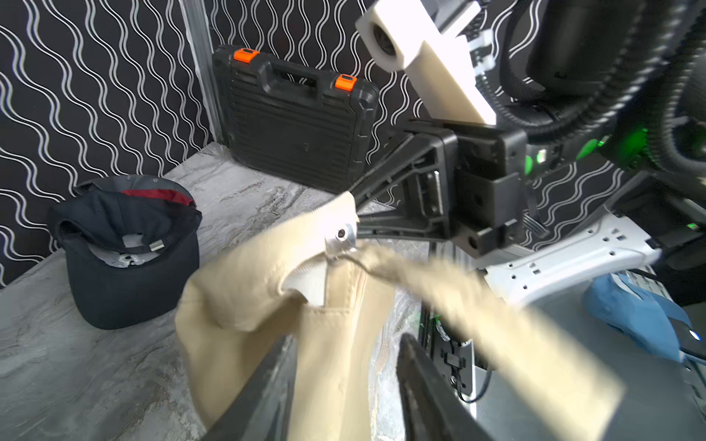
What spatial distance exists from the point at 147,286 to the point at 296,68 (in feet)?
1.53

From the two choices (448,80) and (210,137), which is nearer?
(448,80)

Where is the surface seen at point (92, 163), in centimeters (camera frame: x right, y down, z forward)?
(-53.3, -8.7, 51.4)

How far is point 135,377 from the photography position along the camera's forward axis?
0.37 metres

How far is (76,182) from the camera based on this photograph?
49.7 cm

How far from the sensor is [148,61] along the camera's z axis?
1.825ft

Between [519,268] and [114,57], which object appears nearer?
[519,268]

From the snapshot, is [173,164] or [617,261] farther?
[173,164]

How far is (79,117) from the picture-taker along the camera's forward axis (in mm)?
471

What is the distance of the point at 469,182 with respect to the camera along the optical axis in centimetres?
15.3

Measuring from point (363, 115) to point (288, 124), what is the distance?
180 millimetres

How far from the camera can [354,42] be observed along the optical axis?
513 millimetres

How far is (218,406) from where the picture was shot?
141 mm

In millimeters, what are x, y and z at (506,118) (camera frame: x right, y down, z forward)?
(96, -50, 148)

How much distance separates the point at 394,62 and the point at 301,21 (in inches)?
19.94

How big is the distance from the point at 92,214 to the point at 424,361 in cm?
55.5

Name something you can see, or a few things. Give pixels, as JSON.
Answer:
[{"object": "loose strap", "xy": [477, 302]}]

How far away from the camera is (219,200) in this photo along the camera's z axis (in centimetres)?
61.4
